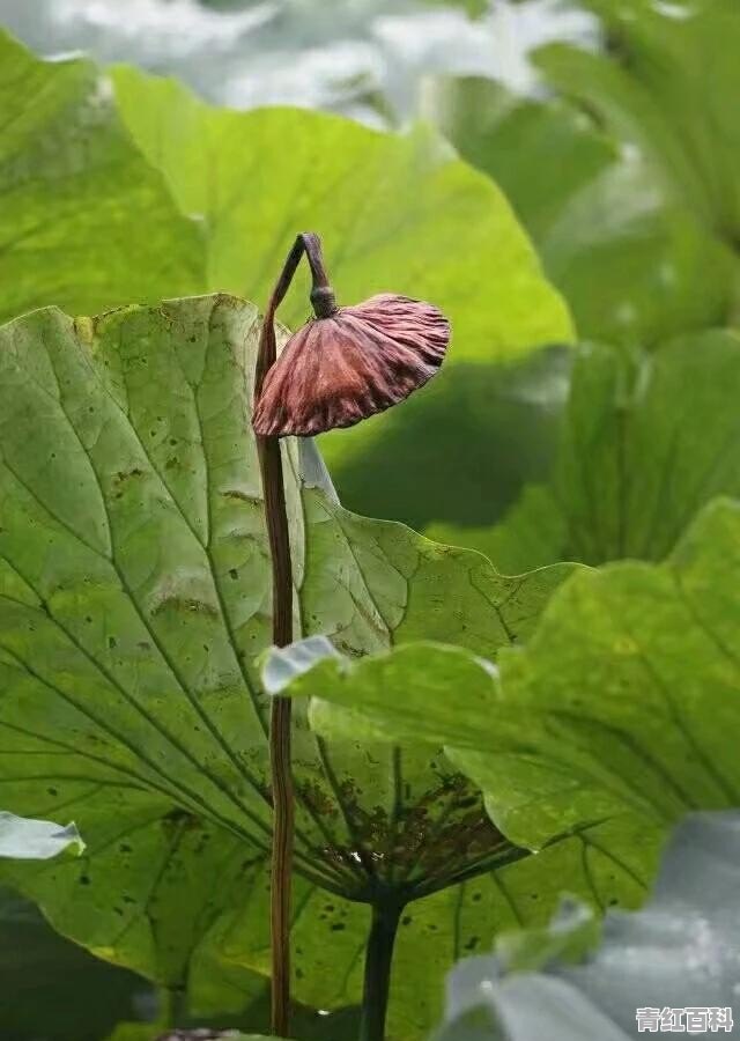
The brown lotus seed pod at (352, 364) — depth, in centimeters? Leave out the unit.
100.8
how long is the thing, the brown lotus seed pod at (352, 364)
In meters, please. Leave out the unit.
0.095
